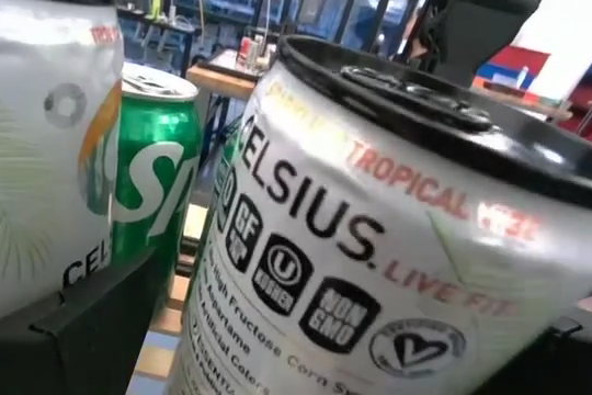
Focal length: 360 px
Would the green can seen at (160, 137) lead if the white can seen at (7, 65) and the green can seen at (160, 137) got reeled in toward the camera together?
A: yes
B: no
B
If you swept your gaze across the photo from one side edge to the other, which edge, left or right, should you start from to reach the green can seen at (160, 137) as early as possible?
A: left
B: right
A
If an object at the centre and the green can seen at (160, 137) were listed from left to right, would the green can seen at (160, 137) be listed after or before the centre object?
A: after
B: before
B
